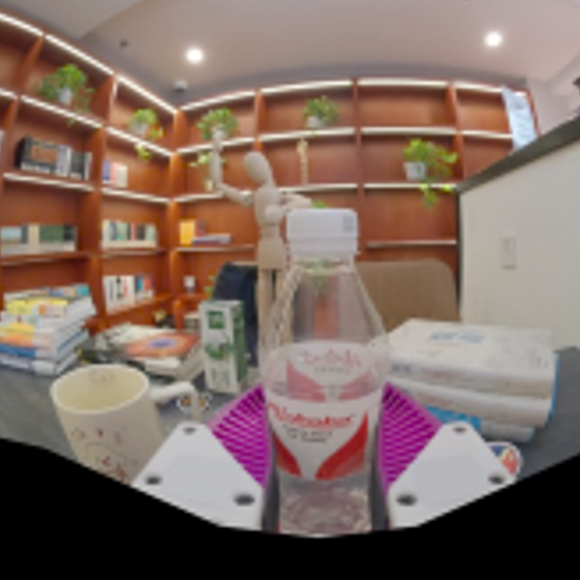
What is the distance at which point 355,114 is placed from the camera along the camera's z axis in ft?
6.618

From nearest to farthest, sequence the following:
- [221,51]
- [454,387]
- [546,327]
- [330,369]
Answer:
1. [330,369]
2. [454,387]
3. [546,327]
4. [221,51]

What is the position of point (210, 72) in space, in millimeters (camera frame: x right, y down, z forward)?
(-710, -1752, 2023)

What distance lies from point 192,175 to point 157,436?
2697 mm

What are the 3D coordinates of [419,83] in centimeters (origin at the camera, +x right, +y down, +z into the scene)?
(97.5, -158.7, 184.4)

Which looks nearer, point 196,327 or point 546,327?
point 546,327

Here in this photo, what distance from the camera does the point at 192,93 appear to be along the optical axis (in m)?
2.267

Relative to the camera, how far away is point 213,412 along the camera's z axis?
14.75 inches

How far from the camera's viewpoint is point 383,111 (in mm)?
2095

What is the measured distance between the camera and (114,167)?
1.884 meters

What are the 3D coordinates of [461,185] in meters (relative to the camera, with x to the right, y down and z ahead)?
(0.676, -0.403, 1.040)

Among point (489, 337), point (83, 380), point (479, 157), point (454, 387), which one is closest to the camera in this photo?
point (83, 380)

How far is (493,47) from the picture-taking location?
1345mm

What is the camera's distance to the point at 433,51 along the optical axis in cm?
160.2

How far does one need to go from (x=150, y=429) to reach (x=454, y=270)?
2.426 metres

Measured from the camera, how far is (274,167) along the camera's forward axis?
236.7 centimetres

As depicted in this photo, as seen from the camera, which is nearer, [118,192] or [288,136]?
[118,192]

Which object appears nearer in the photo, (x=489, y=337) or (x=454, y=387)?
(x=454, y=387)

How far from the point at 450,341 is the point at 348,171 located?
212.4 centimetres

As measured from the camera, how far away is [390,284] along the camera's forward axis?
0.958 metres

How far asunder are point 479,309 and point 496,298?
164mm

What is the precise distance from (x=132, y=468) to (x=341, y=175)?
2.358m

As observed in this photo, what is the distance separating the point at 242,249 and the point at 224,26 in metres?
1.736
